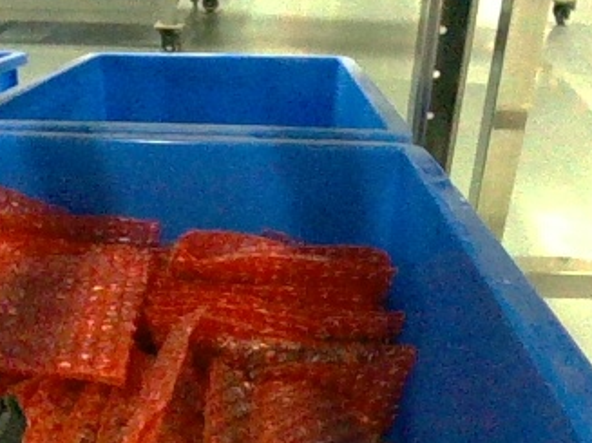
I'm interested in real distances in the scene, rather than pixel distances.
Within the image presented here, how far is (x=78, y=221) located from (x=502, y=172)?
0.504 metres

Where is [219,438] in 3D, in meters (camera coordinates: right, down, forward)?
(-0.035, 0.101, 0.330)

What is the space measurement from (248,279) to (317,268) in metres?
0.041

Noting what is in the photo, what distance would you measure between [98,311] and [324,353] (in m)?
0.128

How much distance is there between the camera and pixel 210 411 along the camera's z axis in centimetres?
34.9

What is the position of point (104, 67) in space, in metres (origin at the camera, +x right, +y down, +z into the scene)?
(-0.255, -0.203, 0.959)

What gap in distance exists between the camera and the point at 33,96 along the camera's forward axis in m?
0.691

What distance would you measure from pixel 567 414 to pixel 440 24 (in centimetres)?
62.2

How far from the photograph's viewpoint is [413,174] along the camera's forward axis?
45.9 centimetres

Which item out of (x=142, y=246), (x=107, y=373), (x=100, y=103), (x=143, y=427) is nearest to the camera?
(x=143, y=427)

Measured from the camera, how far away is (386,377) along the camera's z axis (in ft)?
1.354

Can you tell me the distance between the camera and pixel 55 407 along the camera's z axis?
1.102 ft

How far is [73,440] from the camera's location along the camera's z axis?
1.043 feet

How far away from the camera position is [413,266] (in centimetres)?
42.0

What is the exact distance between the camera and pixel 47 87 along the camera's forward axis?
0.733 m

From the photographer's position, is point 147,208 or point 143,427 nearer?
point 143,427

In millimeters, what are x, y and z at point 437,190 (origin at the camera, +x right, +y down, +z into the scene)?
(77, -17, 413)

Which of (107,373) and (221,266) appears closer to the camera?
(107,373)

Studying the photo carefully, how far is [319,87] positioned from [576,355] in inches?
30.12

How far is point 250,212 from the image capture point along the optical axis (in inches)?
20.58

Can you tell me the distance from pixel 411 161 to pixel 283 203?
97 mm

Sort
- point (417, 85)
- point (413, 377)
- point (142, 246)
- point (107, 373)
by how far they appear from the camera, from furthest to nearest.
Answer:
point (417, 85) → point (142, 246) → point (413, 377) → point (107, 373)
